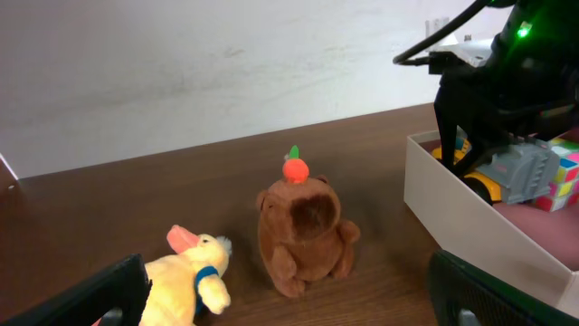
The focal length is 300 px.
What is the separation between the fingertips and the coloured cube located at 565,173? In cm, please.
34.1
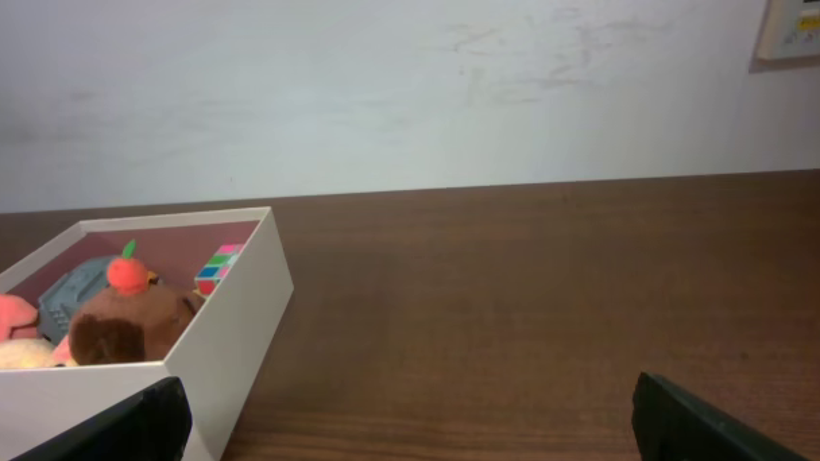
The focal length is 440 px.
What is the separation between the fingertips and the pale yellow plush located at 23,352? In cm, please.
33.5
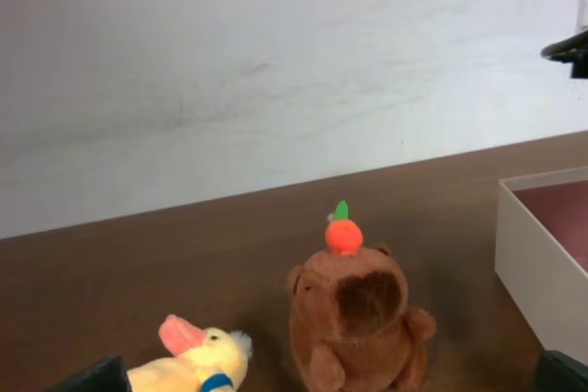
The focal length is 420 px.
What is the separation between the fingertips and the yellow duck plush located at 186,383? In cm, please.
20.0
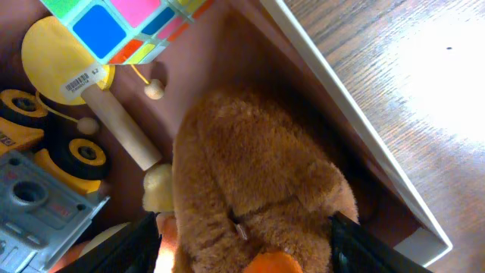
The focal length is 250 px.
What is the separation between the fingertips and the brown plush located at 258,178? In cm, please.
2.1
